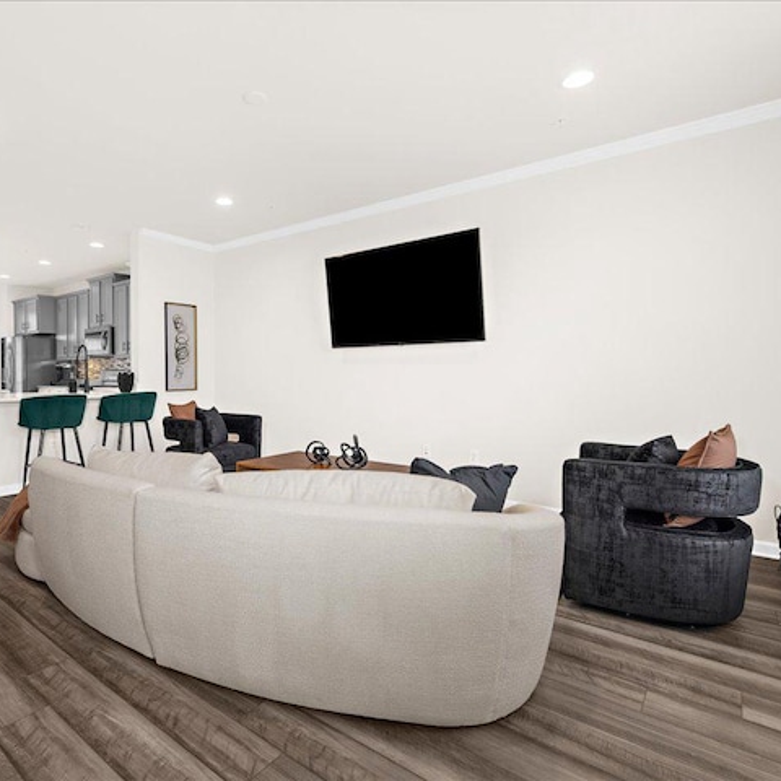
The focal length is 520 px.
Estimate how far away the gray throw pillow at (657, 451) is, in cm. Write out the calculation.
Opposite edges: (628, 456), (680, 456)
Physical span ~ 26.6 cm
Span in the image = 680 - 628 = 52 px
Distance from the camera = focal length * physical span / span in the image = 520 * 26.6 / 52 = 266.0 cm
